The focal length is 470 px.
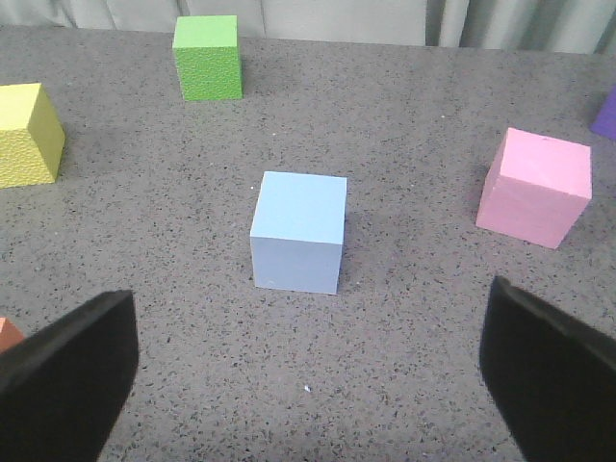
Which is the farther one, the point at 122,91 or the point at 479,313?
the point at 122,91

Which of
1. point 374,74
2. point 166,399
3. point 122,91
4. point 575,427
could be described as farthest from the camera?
point 374,74

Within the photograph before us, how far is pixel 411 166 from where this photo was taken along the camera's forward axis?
436 mm

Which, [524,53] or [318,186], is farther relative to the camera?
[524,53]

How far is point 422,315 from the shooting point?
333 mm

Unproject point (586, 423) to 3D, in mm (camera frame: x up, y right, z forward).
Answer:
(-32, 41, 70)

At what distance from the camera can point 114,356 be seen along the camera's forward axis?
3.38 inches

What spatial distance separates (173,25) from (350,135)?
0.280m

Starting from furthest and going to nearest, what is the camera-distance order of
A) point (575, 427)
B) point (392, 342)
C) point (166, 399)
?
1. point (392, 342)
2. point (166, 399)
3. point (575, 427)

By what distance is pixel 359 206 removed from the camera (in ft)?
1.316

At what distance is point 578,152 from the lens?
1.184 feet

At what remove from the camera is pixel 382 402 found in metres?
0.293

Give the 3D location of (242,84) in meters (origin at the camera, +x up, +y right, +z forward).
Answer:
(0.130, -0.069, 0.490)

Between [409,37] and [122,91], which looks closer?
[122,91]

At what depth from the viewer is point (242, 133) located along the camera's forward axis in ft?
1.516

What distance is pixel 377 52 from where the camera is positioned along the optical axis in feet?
1.865

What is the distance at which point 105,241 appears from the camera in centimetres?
37.1

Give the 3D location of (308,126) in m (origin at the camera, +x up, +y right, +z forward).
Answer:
(0.083, 0.000, 0.472)

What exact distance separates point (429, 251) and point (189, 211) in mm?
199

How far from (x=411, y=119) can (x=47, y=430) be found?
1.495 ft

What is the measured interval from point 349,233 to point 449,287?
8.6cm

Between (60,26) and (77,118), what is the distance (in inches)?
7.86

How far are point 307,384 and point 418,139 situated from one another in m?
0.265
